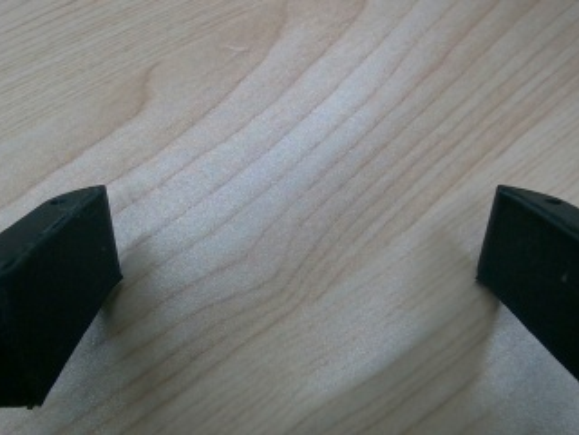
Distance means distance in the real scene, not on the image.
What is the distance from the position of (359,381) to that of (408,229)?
0.137 feet

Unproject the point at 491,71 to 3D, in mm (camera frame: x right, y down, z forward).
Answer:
(65, -47, 129)

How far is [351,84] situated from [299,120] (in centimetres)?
2.2

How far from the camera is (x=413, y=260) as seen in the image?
0.105m

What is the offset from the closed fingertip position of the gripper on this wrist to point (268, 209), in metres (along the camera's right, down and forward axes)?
(-0.007, 0.002, 0.001)

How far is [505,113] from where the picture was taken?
0.406 ft

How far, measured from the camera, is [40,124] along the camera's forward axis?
0.376ft

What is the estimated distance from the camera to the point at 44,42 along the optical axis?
12.6 centimetres

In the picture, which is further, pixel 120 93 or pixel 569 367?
pixel 120 93

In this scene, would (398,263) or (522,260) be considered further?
(398,263)

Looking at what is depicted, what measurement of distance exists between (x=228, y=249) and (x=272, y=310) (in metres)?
0.020

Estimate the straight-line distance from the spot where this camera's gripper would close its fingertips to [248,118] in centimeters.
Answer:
3.0

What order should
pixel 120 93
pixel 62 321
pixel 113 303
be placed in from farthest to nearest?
pixel 120 93 > pixel 113 303 > pixel 62 321

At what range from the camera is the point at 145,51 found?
0.126 metres

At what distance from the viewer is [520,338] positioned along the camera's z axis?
0.320ft

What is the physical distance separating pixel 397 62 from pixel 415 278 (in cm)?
7.1

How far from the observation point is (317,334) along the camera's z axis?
0.320ft

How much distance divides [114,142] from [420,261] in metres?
0.093

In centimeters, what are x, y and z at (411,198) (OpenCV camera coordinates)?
(3.4, -0.5, 11.2)

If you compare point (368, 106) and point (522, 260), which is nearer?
point (522, 260)

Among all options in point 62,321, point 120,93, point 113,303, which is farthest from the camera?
point 120,93

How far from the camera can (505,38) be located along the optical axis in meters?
0.135

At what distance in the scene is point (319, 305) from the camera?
10.0 centimetres

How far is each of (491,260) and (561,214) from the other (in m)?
0.020

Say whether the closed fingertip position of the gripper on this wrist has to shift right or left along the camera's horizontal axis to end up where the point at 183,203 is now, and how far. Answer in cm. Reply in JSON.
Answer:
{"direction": "left", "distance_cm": 3.0}

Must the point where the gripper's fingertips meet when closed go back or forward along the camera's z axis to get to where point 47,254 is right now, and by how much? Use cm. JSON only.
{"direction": "back", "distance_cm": 4.6}

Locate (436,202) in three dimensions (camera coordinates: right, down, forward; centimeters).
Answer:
(4.1, -0.4, 11.2)
